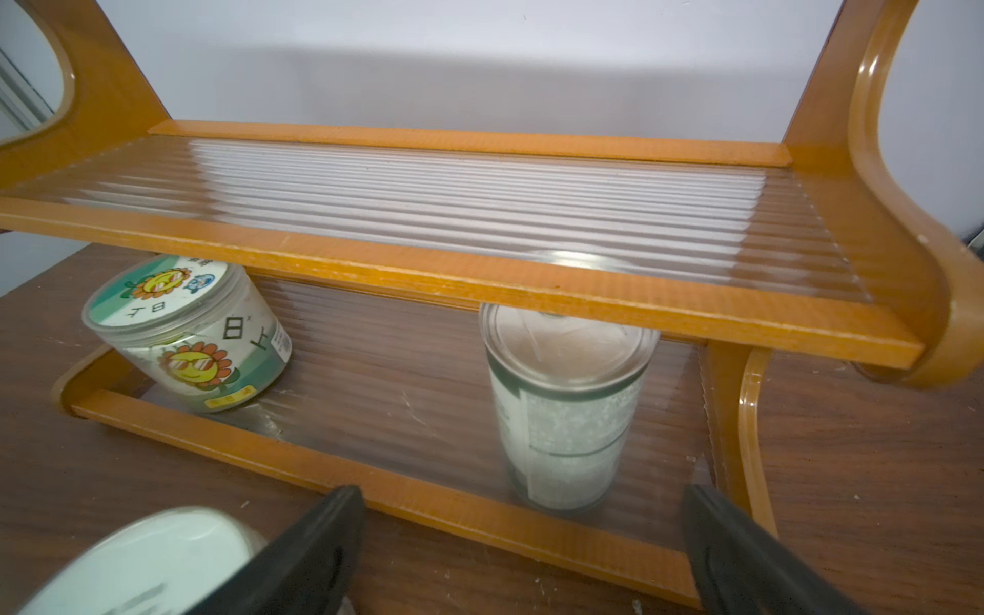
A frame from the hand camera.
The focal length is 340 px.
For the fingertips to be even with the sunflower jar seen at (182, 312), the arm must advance 4.9 in.
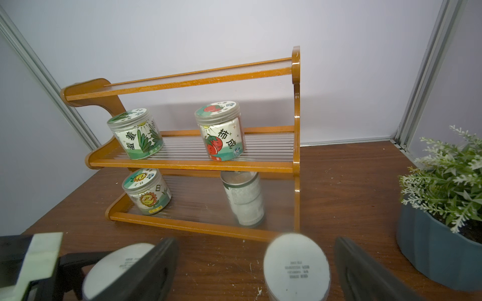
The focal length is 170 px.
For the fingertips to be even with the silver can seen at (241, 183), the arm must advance 7.4 in.
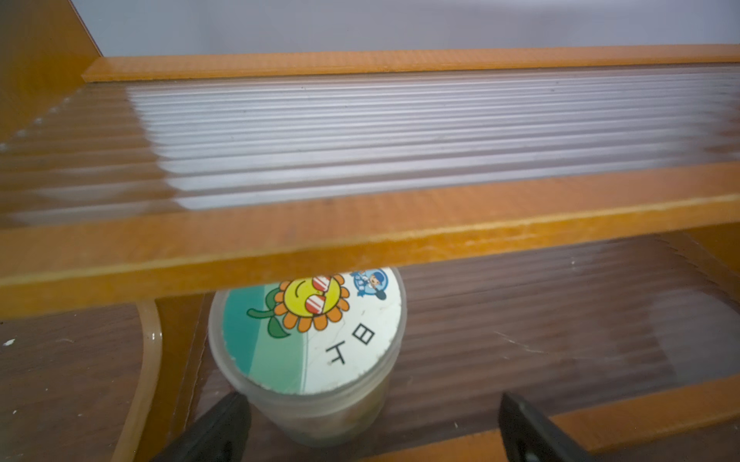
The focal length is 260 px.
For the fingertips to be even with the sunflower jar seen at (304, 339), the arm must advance 0.5 in.
